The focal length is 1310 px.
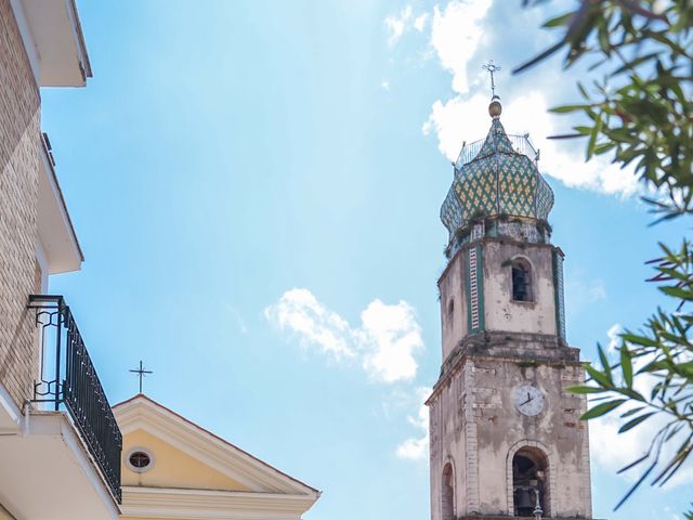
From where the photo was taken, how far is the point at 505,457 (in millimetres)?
31875

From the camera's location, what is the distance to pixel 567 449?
3225cm

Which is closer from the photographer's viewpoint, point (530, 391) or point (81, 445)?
point (81, 445)

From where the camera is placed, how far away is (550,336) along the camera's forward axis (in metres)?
33.5

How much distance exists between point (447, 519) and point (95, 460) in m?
25.7

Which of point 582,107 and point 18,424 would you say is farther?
point 18,424

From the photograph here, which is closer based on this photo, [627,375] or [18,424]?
[627,375]

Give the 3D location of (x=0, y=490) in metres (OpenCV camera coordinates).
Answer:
(-2.27, 1.51, 8.56)

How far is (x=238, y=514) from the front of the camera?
15.1m

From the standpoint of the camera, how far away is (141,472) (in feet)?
50.0

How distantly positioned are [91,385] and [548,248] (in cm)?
2697

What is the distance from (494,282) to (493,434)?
162 inches

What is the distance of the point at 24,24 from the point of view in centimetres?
781

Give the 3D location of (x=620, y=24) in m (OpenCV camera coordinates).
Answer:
(0.57, -0.49, 2.71)

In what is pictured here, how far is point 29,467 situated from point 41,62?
262 centimetres

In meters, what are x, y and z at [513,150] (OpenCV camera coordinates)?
(4.67, -3.06, 36.44)

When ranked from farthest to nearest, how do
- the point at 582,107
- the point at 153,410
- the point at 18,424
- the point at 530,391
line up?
the point at 530,391
the point at 153,410
the point at 18,424
the point at 582,107

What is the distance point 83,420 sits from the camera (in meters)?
8.14

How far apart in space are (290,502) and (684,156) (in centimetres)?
1277

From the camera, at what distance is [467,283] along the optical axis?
34125 millimetres

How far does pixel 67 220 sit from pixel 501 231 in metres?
25.5

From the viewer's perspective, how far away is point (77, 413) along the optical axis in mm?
7875

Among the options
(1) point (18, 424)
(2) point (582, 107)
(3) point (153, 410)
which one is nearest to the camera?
(2) point (582, 107)
